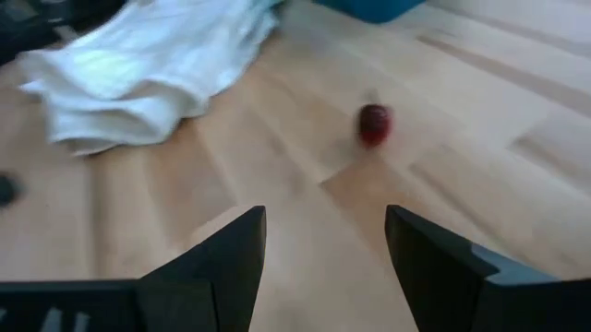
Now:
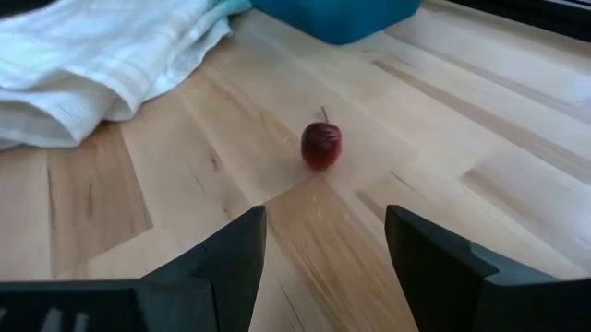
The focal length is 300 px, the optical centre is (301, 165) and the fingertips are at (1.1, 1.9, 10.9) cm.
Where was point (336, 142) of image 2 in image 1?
[387, 120]
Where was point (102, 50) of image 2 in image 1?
[172, 56]
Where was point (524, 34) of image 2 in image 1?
out of view
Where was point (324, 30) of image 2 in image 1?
[365, 9]
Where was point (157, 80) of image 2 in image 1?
[219, 78]
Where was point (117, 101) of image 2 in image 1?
[190, 101]
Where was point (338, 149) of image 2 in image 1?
[389, 127]
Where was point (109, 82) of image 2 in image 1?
[184, 85]
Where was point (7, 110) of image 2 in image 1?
[107, 116]
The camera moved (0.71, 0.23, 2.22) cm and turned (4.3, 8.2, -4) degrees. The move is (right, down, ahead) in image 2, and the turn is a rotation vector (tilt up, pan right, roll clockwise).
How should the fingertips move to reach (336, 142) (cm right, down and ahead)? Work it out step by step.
In image 1: (387, 120)
Lens distortion: small
Without the rotation = (387, 120) rotated by (-4.3, -8.2, 4) degrees = (344, 148)
Shift in x = 344 − 336 = 8 px, too small to triangulate
Depth by eye ≈ 14.6 cm
Right of the camera = (x − centre x) × depth ÷ focal length = (336 − 301) × 14.6 ÷ 300 = 1.7 cm
Down from the camera = (y − centre y) × depth ÷ focal length = (142 − 165) × 14.6 ÷ 300 = -1.1 cm
From the fingertips = (right, down, depth) − fingertips = (1.7, -1.1, 14.6) − (1.1, 1.9, 10.9) = (0.6, -3.0, 3.7) cm
Between the fingers? no
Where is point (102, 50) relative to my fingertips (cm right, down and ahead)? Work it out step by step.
In image 1: (172, 56)
Lens distortion: small
Without the rotation = (172, 56) rotated by (-4.3, -8.2, 4) degrees = (130, 63)
Shift in x = 130 − 102 = 28 px
Pixels from centre = 130 − 301 = -171 px
Depth = (focal length × move right − pixels from centre × move ahead) ÷ shift = (300 × 0.71 − (-171) × 2.22) ÷ 28 = (213 − (-379.62)) ÷ 28 = 592.62 ÷ 28 = 21.2 cm
Right of the camera ≈ -14.2 cm
Down from the camera ≈ -8.3 cm
From the fingertips = (right, down, depth) − fingertips = (-14.2, -8.3, 21.2) − (1.1, 1.9, 10.9) = (-15.3, -10.2, 10.3) cm
Between the fingers? no
